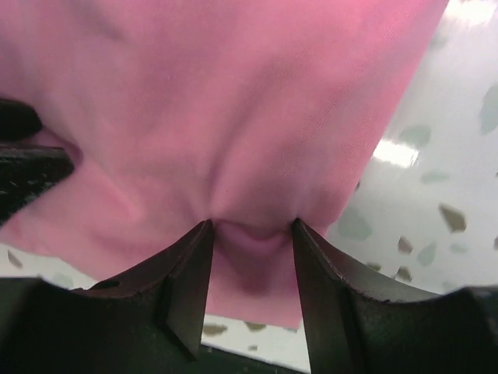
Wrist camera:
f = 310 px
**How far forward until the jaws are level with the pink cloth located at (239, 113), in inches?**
0.8

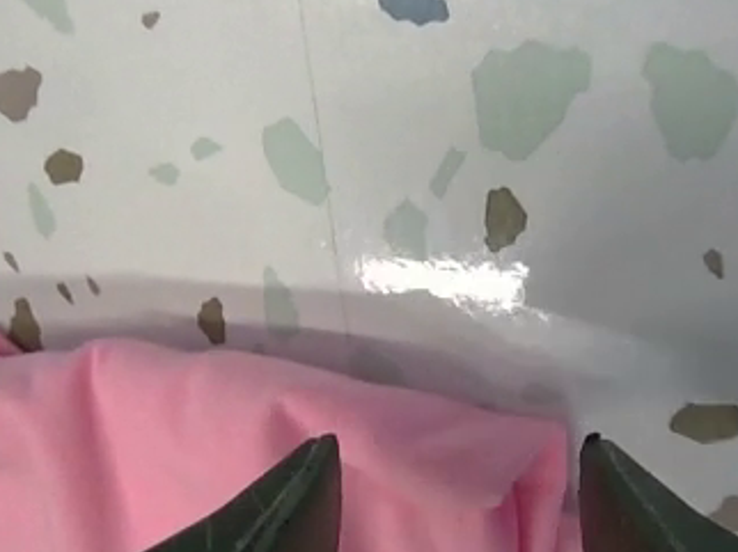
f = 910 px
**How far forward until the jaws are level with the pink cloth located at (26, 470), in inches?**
1.2

